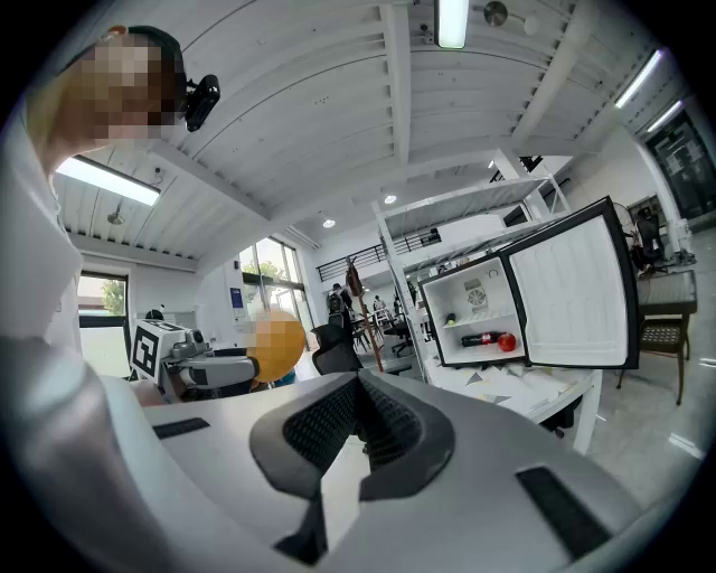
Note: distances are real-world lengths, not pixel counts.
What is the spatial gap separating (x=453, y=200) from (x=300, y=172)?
1634mm

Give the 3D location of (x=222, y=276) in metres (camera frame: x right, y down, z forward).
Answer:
(-2.905, -0.214, 3.033)

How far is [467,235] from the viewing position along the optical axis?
13.466 feet

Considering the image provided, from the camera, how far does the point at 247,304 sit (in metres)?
3.827

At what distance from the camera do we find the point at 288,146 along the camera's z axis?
128.1 centimetres

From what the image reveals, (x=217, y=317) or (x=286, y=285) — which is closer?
(x=217, y=317)

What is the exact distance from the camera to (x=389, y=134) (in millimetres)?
1451

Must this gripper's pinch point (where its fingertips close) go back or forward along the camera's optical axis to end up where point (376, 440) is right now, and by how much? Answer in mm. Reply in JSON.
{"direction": "back", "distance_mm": 31}

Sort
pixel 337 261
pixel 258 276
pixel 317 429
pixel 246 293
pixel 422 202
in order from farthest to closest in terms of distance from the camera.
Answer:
pixel 337 261 → pixel 258 276 → pixel 246 293 → pixel 422 202 → pixel 317 429

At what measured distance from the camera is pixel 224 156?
3.526 ft

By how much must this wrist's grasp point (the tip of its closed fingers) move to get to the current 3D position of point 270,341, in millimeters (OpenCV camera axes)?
(-94, 10, 70)

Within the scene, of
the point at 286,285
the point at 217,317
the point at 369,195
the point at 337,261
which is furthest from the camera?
the point at 337,261

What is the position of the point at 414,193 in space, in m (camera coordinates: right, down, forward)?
(1.802, -3.031, 4.904)

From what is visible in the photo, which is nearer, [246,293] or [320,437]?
[320,437]

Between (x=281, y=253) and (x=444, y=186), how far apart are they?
6.113m

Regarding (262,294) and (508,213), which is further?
(262,294)

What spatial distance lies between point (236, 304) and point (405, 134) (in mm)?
4124

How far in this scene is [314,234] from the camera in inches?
260.72

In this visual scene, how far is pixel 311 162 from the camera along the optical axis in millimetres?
1583

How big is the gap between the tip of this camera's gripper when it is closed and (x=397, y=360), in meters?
2.642

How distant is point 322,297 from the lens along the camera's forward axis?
22.838 feet

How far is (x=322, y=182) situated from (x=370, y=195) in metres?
3.690

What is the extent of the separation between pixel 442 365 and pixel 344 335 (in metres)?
0.805

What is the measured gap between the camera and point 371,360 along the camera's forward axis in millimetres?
3022

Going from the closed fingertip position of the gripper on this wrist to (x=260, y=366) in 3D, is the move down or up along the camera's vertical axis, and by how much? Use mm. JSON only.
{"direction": "down", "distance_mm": 37}

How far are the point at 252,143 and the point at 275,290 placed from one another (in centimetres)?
453.7

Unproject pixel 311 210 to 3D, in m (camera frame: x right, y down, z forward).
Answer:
(-0.608, -0.986, 2.044)
